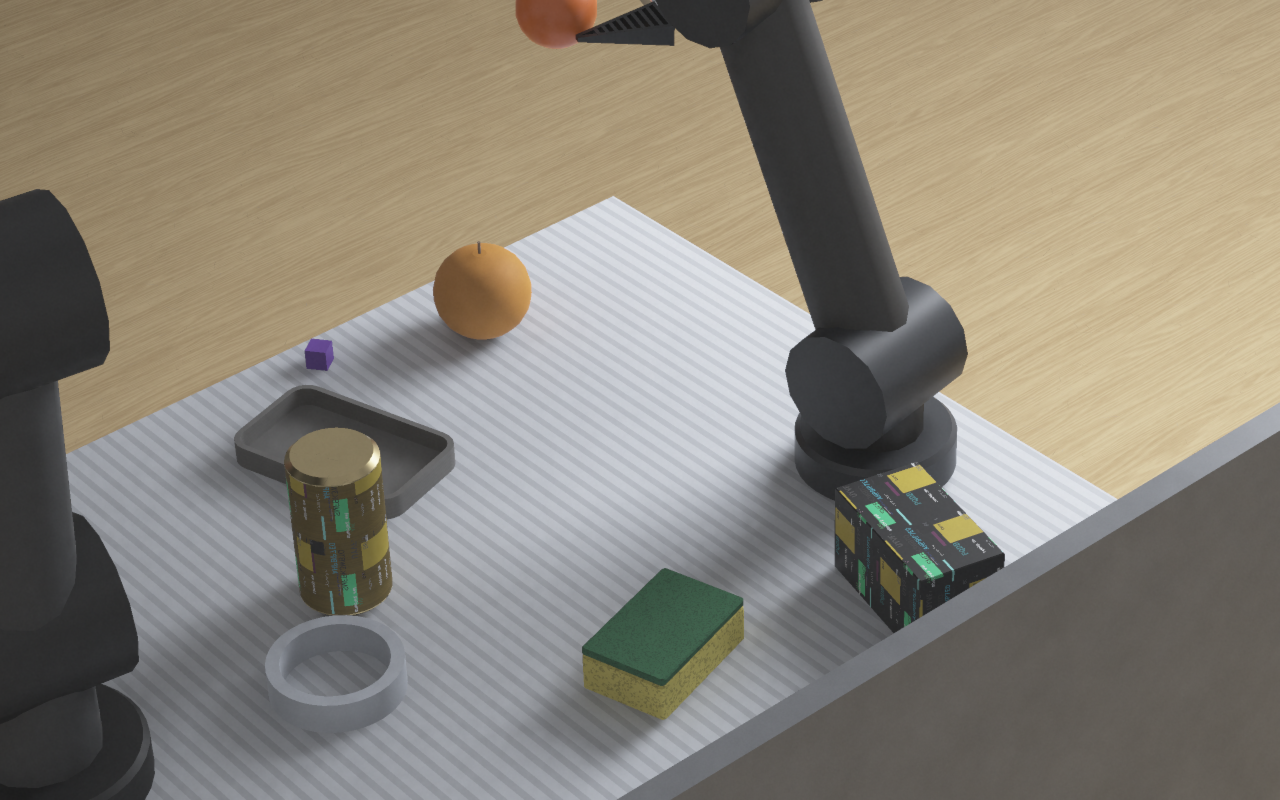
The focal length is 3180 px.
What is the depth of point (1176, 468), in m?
1.973
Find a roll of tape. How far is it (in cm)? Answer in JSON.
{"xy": [342, 706], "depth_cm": 212.2}
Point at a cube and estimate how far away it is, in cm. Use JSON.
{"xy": [319, 354], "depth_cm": 247.4}
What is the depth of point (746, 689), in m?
2.158
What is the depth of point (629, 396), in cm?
244.1
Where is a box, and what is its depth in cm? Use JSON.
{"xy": [908, 544], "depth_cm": 216.7}
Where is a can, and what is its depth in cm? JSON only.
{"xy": [338, 521], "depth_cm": 218.1}
